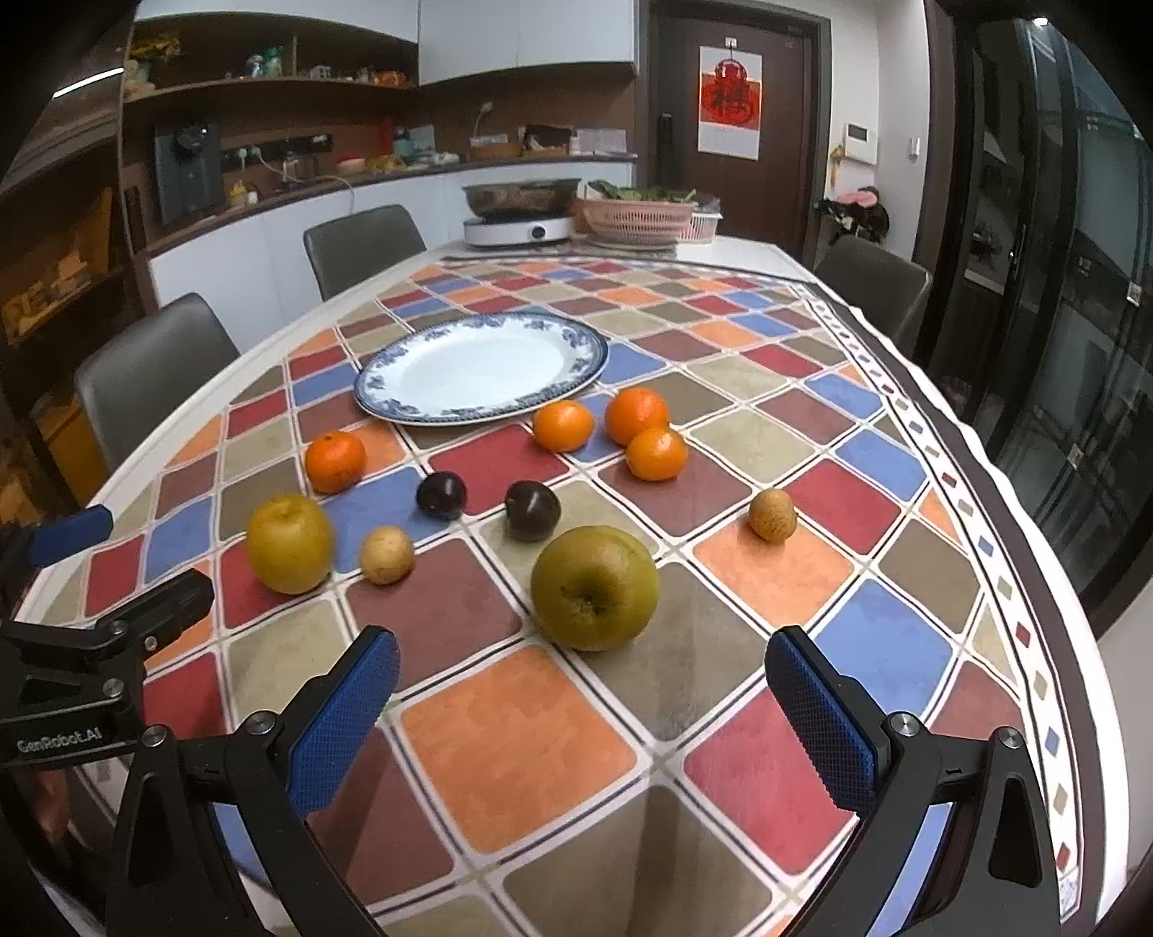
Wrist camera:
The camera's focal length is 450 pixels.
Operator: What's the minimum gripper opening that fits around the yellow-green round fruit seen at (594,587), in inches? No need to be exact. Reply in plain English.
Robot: From the image, the width of the yellow-green round fruit seen at (594,587) is estimated at 2 in.
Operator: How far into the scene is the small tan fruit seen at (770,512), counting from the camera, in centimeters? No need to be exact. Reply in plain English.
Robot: From where the picture was taken, the small tan fruit seen at (770,512) is about 20 cm away.
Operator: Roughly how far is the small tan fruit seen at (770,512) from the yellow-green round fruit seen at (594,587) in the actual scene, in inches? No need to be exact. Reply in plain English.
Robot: The Euclidean distance from the small tan fruit seen at (770,512) to the yellow-green round fruit seen at (594,587) measures 4 in.
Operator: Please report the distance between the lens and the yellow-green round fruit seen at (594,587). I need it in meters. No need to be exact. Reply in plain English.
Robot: Along the camera's viewing axis, the yellow-green round fruit seen at (594,587) is 0.15 m out.
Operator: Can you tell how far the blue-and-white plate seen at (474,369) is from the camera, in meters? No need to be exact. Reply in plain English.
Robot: The blue-and-white plate seen at (474,369) sits 0.36 m from the camera.
